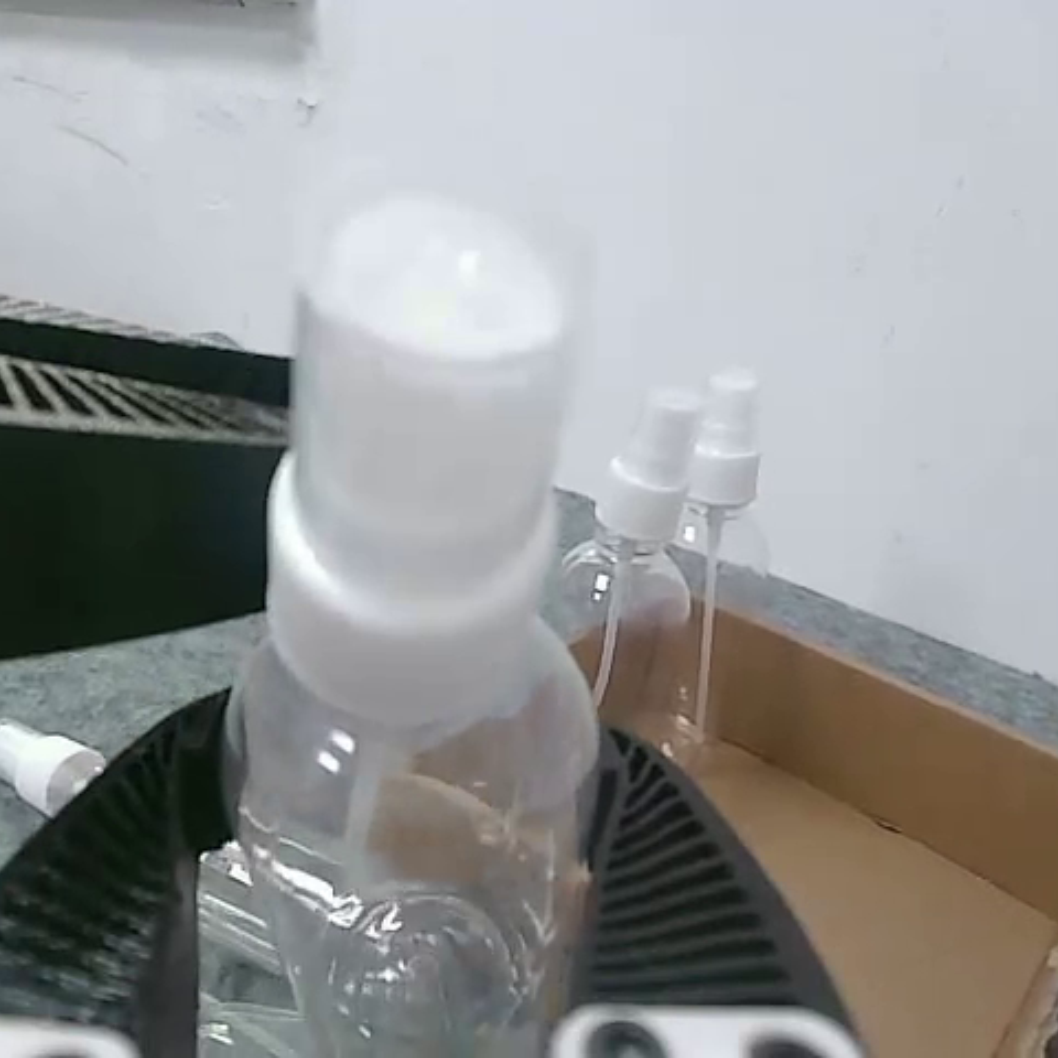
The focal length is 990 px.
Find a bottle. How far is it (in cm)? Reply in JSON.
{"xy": [622, 585], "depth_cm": 29.3}
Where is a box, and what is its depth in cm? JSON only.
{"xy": [922, 836], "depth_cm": 33.6}
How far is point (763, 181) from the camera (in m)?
0.47
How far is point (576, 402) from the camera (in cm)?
57.5
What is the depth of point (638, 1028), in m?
0.08
